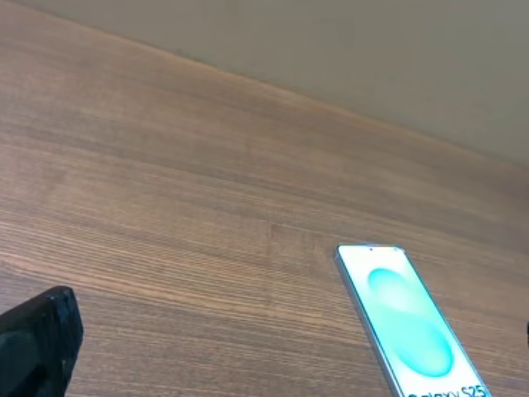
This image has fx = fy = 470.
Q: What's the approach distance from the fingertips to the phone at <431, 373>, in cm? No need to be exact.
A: around 14 cm
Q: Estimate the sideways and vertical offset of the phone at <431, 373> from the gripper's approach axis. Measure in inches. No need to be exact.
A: right 3 in, down 8 in
